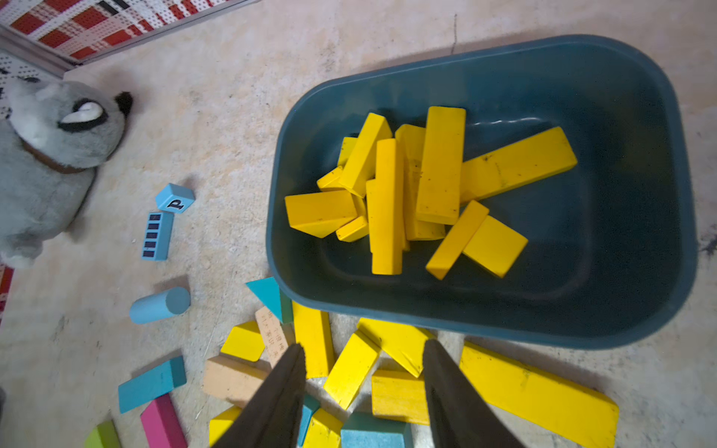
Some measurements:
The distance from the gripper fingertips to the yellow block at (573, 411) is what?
16.1 centimetres.
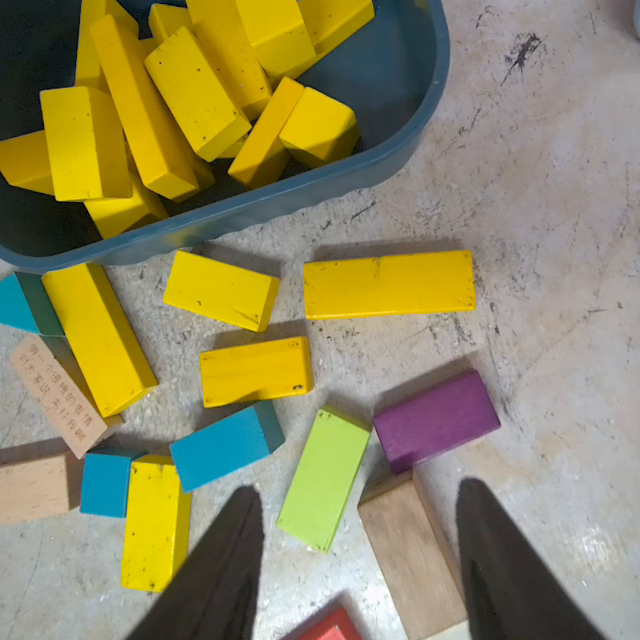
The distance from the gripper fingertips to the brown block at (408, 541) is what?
12.3 centimetres.
